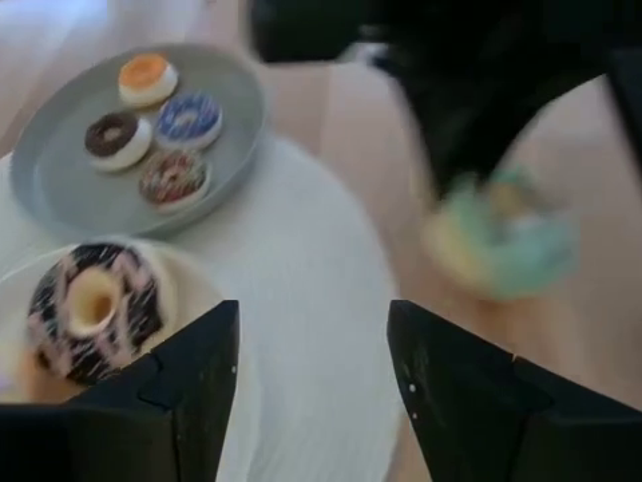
Query: how far left or right do the fingers have to go to be in line with the chocolate-iced donut at (92,315)
Report lengths in inches. Leave out the unit. Count right as positive.
Result: -4.0
Query: Please estimate the fingertips' distance from the grey dish at (60,174). Report lengths in inches. Leave out the unit.
Result: 11.2
